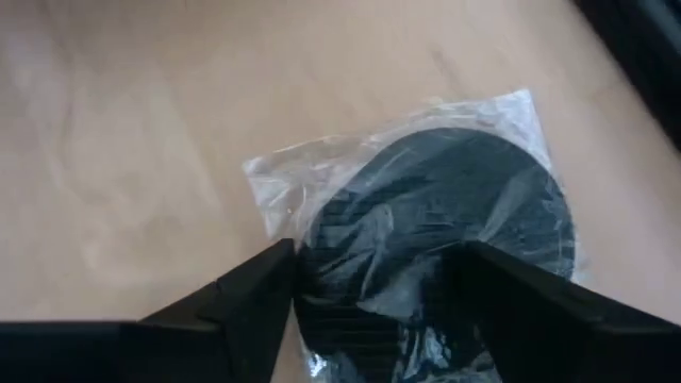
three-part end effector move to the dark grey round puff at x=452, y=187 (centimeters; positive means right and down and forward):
(2.0, -2.3, -0.5)
